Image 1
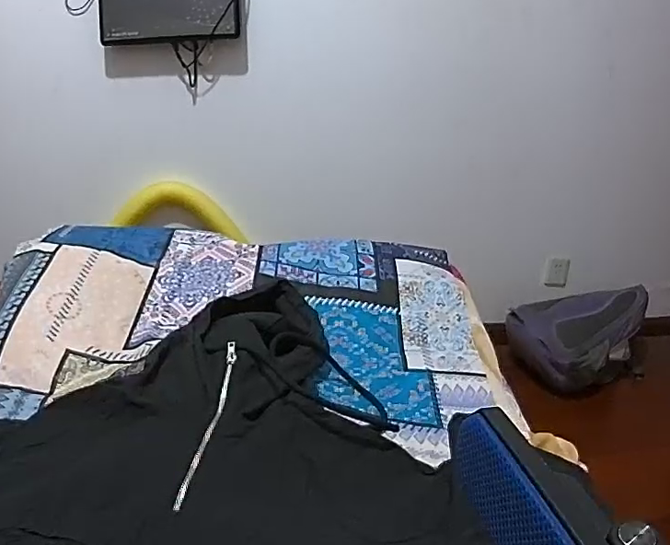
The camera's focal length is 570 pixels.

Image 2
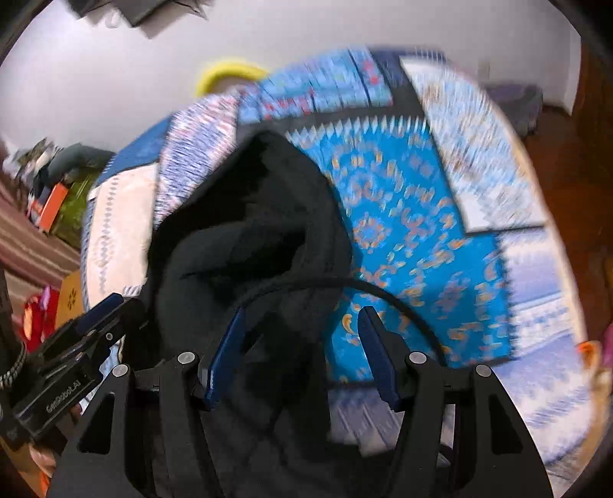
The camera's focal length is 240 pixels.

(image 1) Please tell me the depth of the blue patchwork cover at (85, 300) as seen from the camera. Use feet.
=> 2.5 ft
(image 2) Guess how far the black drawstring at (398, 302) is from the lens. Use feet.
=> 0.6 ft
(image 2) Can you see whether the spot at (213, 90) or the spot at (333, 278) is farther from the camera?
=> The spot at (213, 90)
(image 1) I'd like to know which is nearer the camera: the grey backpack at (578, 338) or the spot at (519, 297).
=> The grey backpack at (578, 338)
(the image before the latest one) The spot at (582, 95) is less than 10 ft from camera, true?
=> Yes
